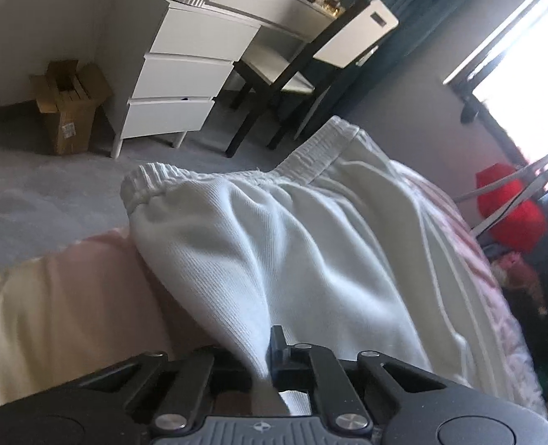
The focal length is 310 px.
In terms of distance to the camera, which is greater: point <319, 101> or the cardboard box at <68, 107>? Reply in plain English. Point <319, 101>, I'd say.
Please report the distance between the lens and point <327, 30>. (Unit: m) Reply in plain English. Close to 0.977 m.
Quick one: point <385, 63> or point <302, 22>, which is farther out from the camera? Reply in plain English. Point <385, 63> is the farther one.
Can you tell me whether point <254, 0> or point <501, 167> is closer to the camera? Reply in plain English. It looks like point <254, 0> is nearer.
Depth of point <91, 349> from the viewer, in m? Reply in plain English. Roughly 0.142 m from the viewpoint.
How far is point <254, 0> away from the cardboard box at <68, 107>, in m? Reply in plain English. It's about 0.688 m.
